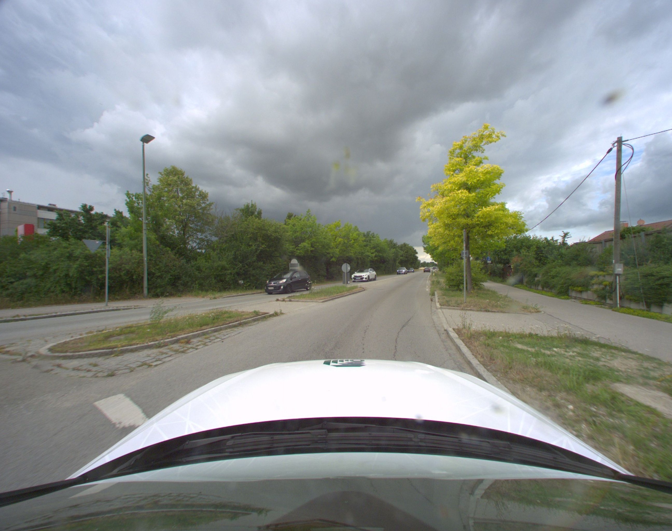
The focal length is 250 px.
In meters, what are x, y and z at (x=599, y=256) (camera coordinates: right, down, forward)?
(13.76, -0.39, 13.39)

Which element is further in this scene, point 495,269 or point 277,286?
point 495,269

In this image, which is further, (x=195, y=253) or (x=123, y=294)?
(x=195, y=253)

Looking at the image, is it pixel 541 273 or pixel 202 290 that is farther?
pixel 541 273

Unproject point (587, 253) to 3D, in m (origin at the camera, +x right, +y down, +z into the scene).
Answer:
(14.32, -0.58, 14.57)

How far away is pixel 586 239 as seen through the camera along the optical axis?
588 inches

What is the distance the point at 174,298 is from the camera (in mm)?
12838

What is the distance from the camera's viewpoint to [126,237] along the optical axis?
13.5 m

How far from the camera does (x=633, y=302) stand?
9.29 meters

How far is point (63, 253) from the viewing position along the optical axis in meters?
11.4

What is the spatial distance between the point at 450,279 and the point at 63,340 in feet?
49.9

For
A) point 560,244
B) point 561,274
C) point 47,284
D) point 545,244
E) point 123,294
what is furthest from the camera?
point 545,244

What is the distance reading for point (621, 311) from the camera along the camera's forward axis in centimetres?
846

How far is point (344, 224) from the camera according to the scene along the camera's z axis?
111ft

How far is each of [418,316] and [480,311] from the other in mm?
2295

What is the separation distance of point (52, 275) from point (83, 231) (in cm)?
484

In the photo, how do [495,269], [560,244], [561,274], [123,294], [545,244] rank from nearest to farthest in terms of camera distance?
[123,294] < [561,274] < [560,244] < [545,244] < [495,269]

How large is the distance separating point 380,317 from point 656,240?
40.5ft

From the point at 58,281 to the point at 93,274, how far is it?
110 centimetres

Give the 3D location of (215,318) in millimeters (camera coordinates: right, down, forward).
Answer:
(-3316, 1416, 6656)

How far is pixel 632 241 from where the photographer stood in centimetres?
1170

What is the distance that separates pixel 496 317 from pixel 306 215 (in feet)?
74.1

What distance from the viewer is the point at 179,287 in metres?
14.6
